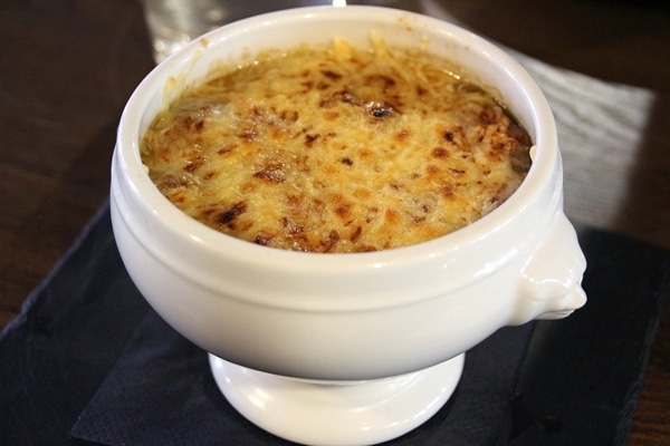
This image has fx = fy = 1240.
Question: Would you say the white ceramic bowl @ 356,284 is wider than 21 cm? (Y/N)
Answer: N.

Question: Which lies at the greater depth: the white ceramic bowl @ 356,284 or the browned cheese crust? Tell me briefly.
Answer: The browned cheese crust is more distant.

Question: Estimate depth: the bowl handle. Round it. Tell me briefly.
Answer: I'd estimate 35 cm.

